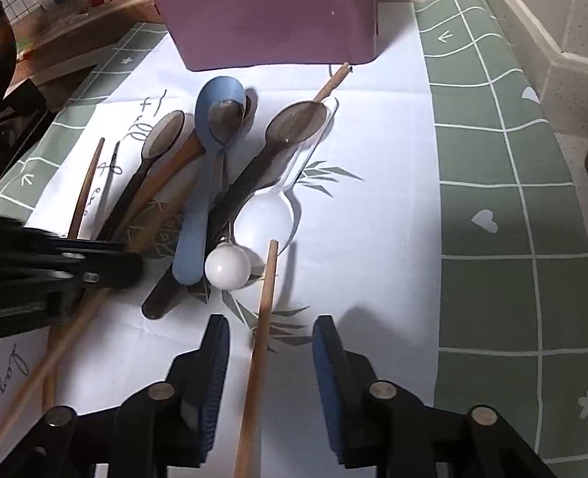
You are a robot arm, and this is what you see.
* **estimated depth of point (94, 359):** 15.0 centimeters
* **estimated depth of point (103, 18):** 36.9 centimeters
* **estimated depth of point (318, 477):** 11.0 centimeters
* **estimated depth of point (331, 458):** 11.4 centimeters
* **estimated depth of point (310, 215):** 18.1 centimeters
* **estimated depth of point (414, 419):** 6.8 centimeters
